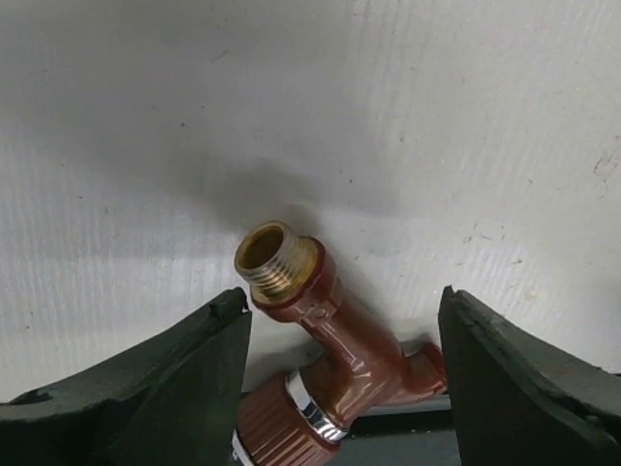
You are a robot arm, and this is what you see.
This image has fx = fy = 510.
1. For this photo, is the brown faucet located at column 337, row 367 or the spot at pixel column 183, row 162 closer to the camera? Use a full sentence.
Between the brown faucet located at column 337, row 367 and the spot at pixel column 183, row 162, the one closer to the camera is the spot at pixel column 183, row 162.
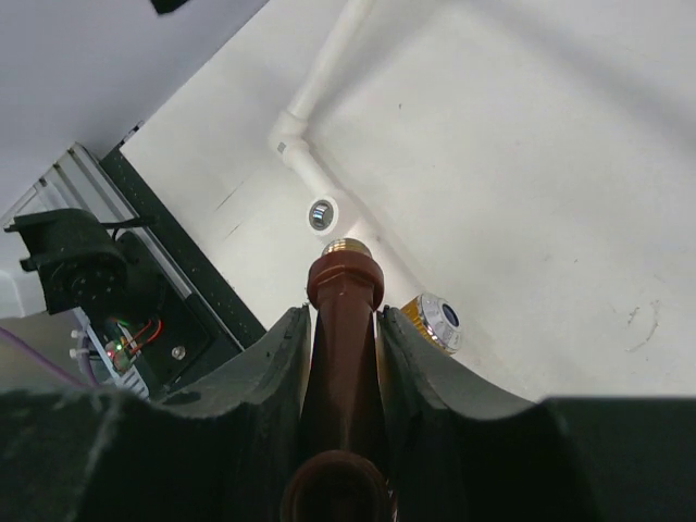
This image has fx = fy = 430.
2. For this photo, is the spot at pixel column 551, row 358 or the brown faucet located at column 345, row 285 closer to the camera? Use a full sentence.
Between the spot at pixel column 551, row 358 and the brown faucet located at column 345, row 285, the one closer to the camera is the brown faucet located at column 345, row 285.
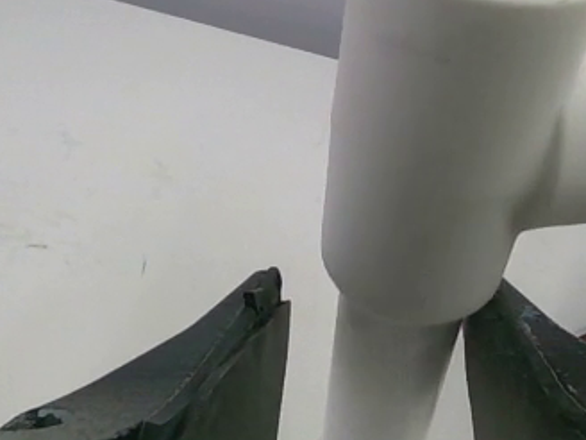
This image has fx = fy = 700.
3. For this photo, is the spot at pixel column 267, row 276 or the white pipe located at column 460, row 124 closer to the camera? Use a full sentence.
Between the spot at pixel column 267, row 276 and the white pipe located at column 460, row 124, the one closer to the camera is the white pipe located at column 460, row 124.
